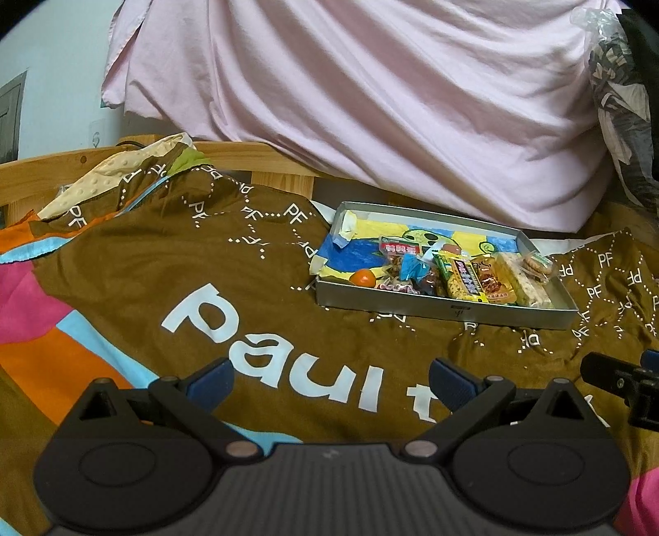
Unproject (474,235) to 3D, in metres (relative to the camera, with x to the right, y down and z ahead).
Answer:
(0.266, -0.093, 0.520)

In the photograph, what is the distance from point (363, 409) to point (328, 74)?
1.664ft

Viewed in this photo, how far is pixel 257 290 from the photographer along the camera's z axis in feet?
0.979

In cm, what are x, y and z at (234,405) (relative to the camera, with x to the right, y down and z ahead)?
(-6.2, 7.6, 17.7)

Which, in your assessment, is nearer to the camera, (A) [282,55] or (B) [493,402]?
(B) [493,402]

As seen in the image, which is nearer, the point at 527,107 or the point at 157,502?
the point at 157,502

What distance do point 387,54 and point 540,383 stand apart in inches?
22.66

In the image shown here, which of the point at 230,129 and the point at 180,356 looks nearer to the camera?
the point at 180,356

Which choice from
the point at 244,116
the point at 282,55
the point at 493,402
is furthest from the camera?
the point at 244,116

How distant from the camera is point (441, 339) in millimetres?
320

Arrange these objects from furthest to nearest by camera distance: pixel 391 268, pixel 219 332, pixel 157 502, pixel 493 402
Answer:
pixel 391 268
pixel 219 332
pixel 493 402
pixel 157 502

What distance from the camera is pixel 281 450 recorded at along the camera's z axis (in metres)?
0.057

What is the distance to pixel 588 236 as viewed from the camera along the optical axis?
1.680ft

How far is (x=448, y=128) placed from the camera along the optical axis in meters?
0.498

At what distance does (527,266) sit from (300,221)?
1.129 ft

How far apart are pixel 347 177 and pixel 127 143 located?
0.450 m

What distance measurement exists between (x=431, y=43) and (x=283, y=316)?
0.581 meters

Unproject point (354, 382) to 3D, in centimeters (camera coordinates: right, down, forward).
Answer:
(1.8, 7.6, 23.1)

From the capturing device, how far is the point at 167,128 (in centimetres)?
50.3

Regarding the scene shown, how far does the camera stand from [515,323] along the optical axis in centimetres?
33.0

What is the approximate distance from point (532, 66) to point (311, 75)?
1.625ft

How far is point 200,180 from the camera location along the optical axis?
1.212 ft

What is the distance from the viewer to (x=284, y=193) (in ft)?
1.549
